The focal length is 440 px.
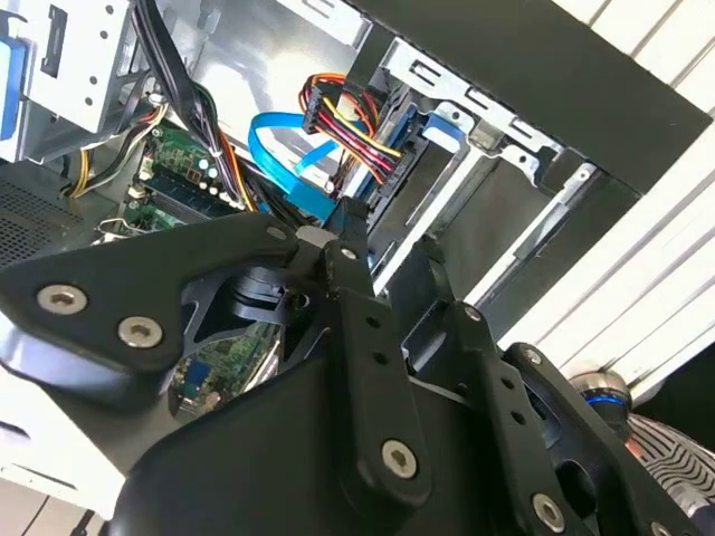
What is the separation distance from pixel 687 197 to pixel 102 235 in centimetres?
48.3

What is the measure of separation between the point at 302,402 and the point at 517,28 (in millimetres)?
150

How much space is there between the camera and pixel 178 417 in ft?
0.237

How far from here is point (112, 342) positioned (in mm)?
66

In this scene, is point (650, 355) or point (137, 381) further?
point (650, 355)

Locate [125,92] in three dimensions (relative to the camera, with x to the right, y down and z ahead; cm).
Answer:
(-14.4, -10.8, 27.4)

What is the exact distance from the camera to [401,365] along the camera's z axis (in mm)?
85

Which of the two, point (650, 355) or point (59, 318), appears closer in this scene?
point (59, 318)

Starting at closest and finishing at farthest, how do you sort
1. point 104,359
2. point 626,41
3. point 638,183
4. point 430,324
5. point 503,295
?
point 104,359
point 430,324
point 638,183
point 503,295
point 626,41

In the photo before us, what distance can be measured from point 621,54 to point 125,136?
0.349 metres

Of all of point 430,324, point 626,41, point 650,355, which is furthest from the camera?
point 650,355

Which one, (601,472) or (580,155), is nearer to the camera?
(601,472)

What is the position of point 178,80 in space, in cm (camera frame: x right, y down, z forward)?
(-9.3, -9.6, 23.0)

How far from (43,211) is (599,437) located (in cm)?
39.7

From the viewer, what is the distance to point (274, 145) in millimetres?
360

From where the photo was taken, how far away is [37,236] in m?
0.325

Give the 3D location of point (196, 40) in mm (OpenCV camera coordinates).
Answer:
(-99, -139, 272)

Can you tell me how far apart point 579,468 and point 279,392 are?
71mm

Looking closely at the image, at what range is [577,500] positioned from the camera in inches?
3.69

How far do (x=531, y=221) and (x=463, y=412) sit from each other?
0.439ft

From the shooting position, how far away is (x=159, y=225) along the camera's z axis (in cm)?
39.2

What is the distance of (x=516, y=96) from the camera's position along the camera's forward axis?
167mm

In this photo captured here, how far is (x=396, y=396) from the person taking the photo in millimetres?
76
